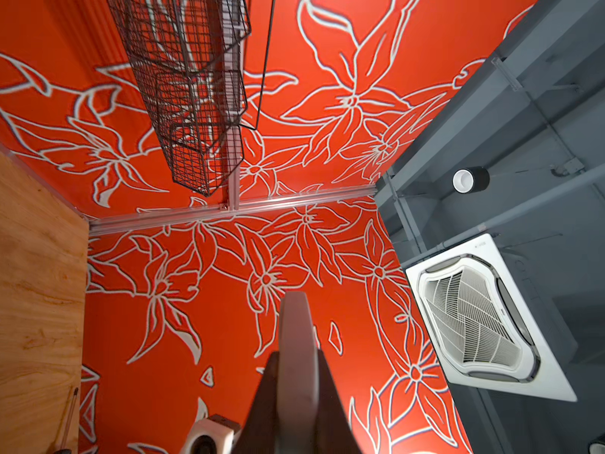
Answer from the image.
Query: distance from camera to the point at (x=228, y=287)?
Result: It's roughly 75.9 centimeters from the lens.
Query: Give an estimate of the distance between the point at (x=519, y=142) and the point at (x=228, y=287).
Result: Around 265.1 centimeters.
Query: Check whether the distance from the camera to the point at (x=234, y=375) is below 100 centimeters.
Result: Yes
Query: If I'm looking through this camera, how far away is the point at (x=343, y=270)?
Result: Its depth is about 86.5 centimeters.
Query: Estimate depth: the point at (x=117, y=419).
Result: 59.4 centimeters or so.
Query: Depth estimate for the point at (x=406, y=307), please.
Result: Roughly 86.7 centimeters.
